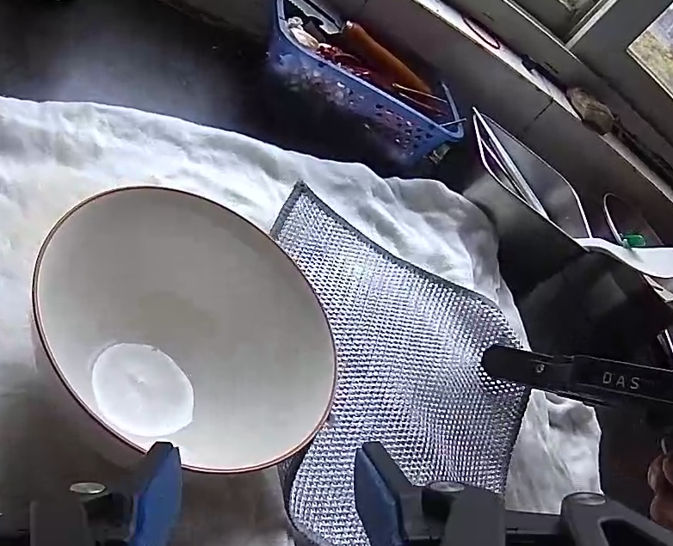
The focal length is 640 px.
From where this photo was taken, how far away is the surface at column 639, row 131? Use centimeters. Round it. Just the number. 65
Which is nearer to the camera, would you say: the surface at column 6, row 214 or the surface at column 392, row 119? surface at column 6, row 214
Which of these is closer to the viewer: the surface at column 631, row 227 or the surface at column 289, row 353? surface at column 289, row 353
Need to know the nearer one: the surface at column 263, row 242 or the surface at column 491, row 173. surface at column 263, row 242
